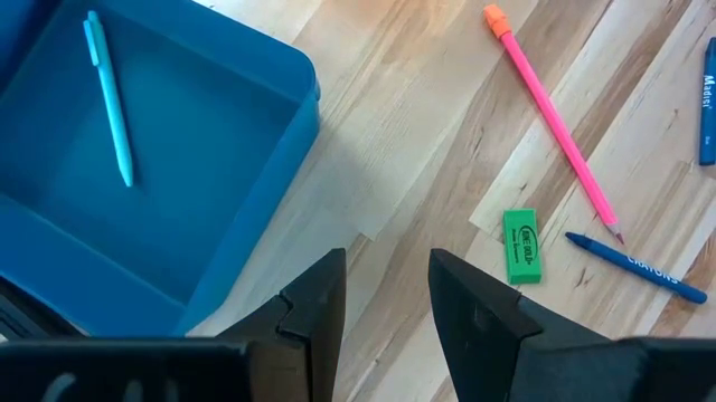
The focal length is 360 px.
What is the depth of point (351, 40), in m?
0.264
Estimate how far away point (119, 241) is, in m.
0.258
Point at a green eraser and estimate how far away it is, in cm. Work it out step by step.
Location: (523, 246)
Edges: (519, 209), (525, 283)
Size in pixels = √((525 - 519)² + (283 - 209)²) = 74 px
Actual size ≈ 4.8 cm
Distance from the camera = focal length × actual size / size in pixels = 360 × 4.8 / 74 = 23.4 cm
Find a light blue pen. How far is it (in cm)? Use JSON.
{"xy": [110, 101], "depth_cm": 26.3}
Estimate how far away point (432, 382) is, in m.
0.231
